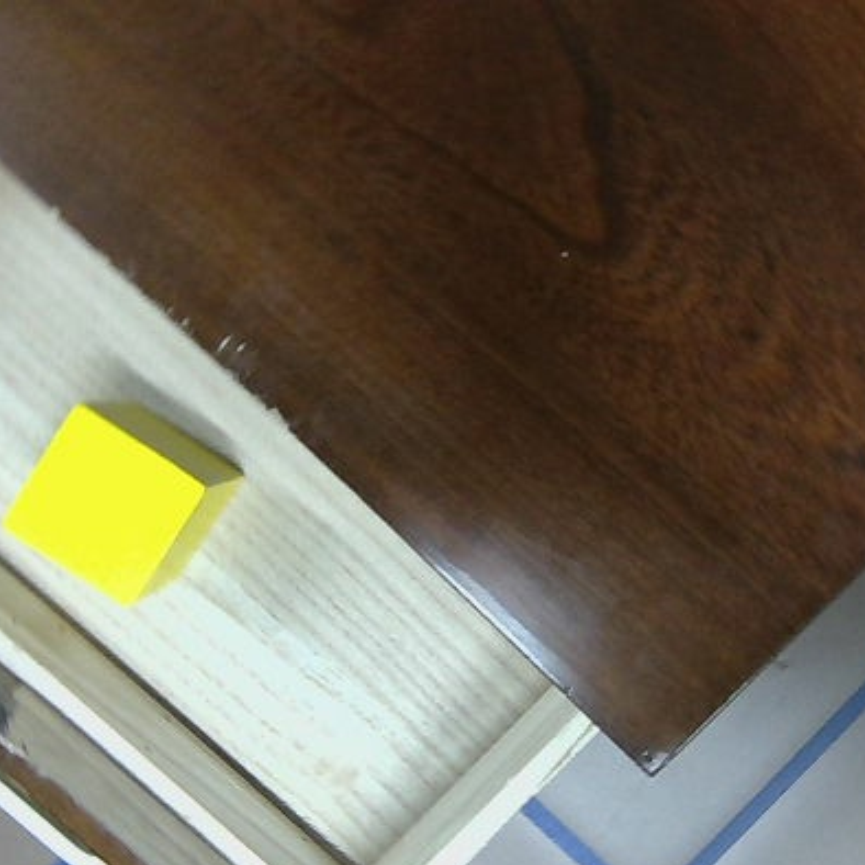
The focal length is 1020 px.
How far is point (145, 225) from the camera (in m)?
0.281
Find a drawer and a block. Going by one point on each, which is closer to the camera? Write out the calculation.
Drawer: pixel (304, 719), depth ≈ 39.2 cm
Block: pixel (124, 495), depth ≈ 33.1 cm
Depths: 33.1 < 39.2
Closer: block
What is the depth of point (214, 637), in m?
0.387
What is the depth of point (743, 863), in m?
0.521
